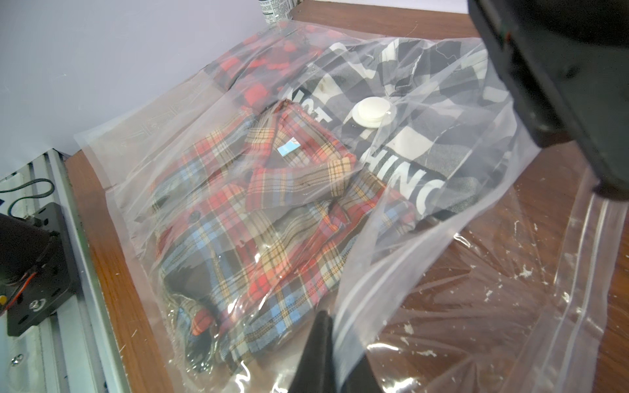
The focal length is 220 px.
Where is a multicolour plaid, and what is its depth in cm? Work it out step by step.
Position in the image: (260, 216)
Edge pixels: (168, 305), (342, 144)
Apparent size = √((342 − 168)² + (305 − 144)²) = 237 px
Actual size ≈ 25.3 cm
Distance = focal length × actual size ÷ apparent size = 220 × 25.3 ÷ 237 = 23.5 cm
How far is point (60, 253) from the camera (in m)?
0.315
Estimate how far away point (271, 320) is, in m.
0.203
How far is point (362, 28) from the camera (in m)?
0.517
